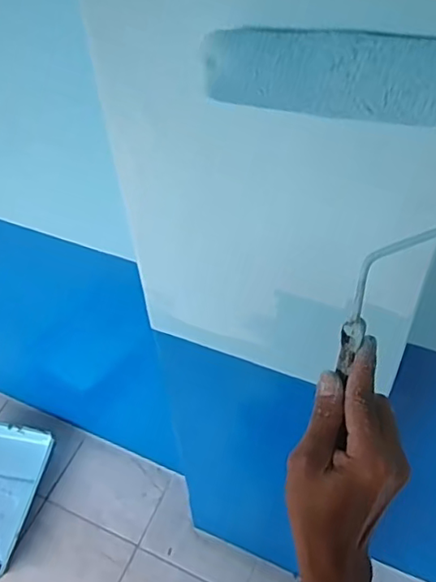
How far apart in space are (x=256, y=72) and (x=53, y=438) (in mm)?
1496

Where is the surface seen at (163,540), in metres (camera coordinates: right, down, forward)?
(-0.147, 0.668, 1.555)

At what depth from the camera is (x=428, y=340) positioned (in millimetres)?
918

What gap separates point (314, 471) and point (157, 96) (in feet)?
1.276

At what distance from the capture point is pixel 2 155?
1.135 meters

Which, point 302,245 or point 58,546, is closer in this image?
point 302,245

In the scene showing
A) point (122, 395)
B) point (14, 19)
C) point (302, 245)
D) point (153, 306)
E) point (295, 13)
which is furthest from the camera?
point (122, 395)

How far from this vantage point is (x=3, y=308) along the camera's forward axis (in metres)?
1.916

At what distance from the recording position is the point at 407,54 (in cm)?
38.4

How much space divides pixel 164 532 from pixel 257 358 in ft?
3.138

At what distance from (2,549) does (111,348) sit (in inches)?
24.09

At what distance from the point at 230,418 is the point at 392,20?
1.207 m

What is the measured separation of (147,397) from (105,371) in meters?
0.172

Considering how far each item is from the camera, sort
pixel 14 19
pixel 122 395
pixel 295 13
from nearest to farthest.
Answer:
1. pixel 295 13
2. pixel 14 19
3. pixel 122 395

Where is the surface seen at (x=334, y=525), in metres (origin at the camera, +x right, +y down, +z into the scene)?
(0.079, 0.159, 0.398)

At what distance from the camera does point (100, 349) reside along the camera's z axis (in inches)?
70.45

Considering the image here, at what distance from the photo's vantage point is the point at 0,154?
1.130 m

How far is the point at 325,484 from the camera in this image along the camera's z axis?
400 millimetres

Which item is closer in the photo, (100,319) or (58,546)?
(58,546)

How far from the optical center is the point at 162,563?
4.995ft

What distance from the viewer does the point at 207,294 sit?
0.785 metres

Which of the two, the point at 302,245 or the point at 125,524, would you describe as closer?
the point at 302,245

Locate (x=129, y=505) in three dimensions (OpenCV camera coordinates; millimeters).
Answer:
(-249, 601, 1619)
